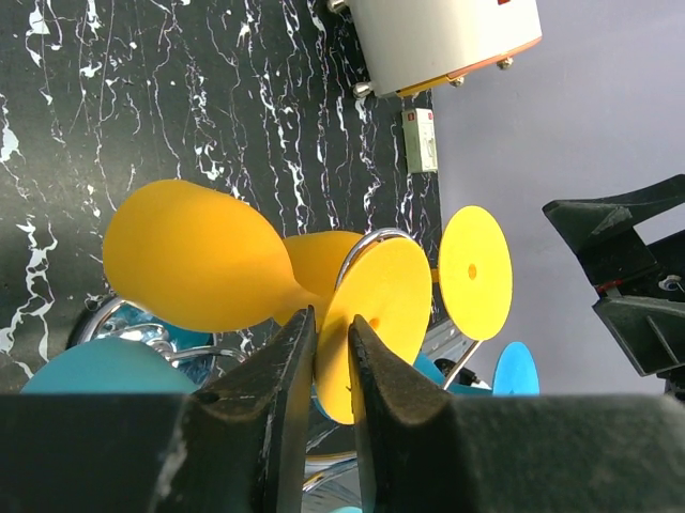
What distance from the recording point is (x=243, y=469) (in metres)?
0.052

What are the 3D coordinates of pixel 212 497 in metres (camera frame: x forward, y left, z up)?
(0.041, 0.012, -0.023)

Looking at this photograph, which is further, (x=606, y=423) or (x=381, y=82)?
(x=381, y=82)

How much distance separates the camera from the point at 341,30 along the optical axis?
0.639 meters

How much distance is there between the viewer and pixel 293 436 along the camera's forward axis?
8.1 centimetres

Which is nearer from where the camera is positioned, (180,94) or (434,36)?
(180,94)

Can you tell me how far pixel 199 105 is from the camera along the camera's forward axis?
0.467m

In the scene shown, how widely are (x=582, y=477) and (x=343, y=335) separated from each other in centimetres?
11.9

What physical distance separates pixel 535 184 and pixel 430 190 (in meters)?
0.194

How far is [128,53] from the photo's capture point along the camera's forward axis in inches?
16.15

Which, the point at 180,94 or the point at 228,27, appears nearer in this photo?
the point at 180,94

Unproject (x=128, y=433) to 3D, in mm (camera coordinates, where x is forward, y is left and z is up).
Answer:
(32, 16, -13)

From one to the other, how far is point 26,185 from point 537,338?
2.803 feet

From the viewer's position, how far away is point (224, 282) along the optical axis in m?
0.172

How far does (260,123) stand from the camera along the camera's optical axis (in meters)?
0.530

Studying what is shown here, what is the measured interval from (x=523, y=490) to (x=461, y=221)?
20.7 centimetres

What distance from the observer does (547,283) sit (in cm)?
80.3

